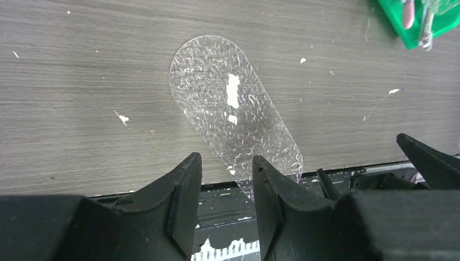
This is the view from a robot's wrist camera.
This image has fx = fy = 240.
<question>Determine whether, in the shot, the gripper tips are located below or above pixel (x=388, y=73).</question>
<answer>below</answer>
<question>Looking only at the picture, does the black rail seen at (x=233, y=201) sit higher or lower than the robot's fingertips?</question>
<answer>lower</answer>
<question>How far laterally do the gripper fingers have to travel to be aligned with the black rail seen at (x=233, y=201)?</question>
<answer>right by 8 millimetres</answer>
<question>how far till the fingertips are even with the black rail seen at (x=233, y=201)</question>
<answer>74 millimetres</answer>
